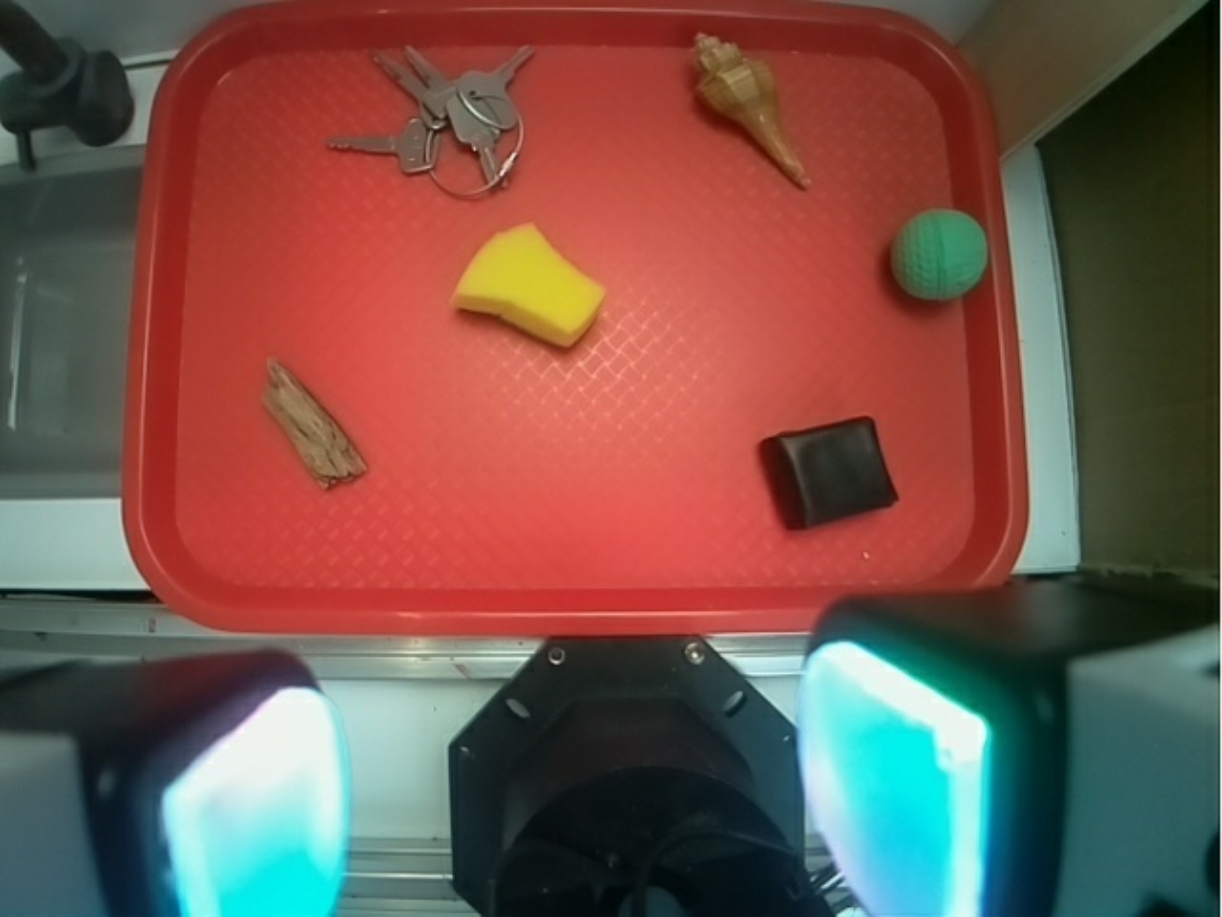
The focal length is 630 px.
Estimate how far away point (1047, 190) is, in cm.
31.6
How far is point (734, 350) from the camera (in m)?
0.297
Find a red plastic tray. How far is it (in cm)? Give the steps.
Position in the image: (193, 575)
Edge pixels: (132, 318), (1012, 318)
Size in the image = 1012 - 132 = 880 px
Physical size ≈ 41.4 cm
Depth = focal length * physical size / size in the image = 630 * 41.4 / 880 = 29.6 cm
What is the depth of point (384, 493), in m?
0.289
